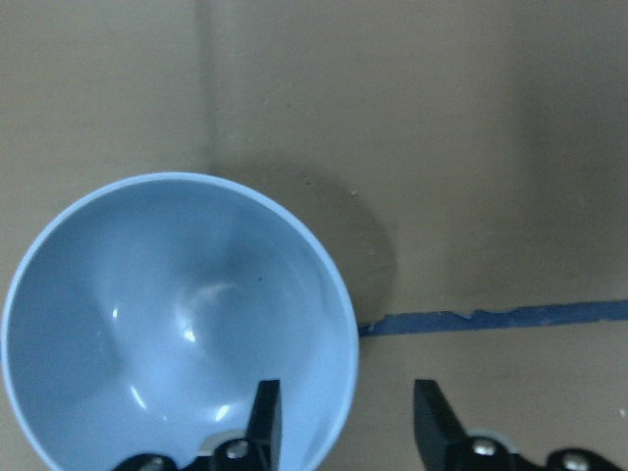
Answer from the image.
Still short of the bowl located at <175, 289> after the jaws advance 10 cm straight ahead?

no

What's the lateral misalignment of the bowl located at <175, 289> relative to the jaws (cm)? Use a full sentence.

The arm's lateral step to align the jaws with the bowl located at <175, 289> is 7.9 cm left.

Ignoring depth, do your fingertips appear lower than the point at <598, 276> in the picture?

Yes.

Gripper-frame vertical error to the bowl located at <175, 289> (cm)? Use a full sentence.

From the hand camera's perspective, the bowl located at <175, 289> is offset from the gripper centerline by 2.7 cm up.

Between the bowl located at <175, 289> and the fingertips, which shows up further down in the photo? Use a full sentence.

The fingertips are further down in the photo.

